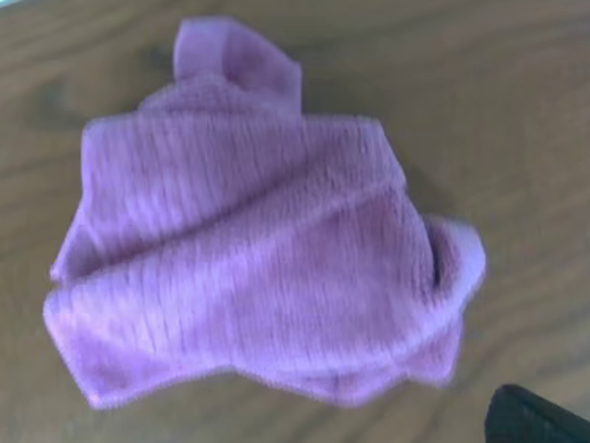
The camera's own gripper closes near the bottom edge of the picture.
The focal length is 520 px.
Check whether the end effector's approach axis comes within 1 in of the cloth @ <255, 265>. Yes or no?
No
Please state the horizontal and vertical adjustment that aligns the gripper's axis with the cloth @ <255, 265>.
12 mm to the right, 43 mm down
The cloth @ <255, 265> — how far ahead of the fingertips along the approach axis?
~150 mm
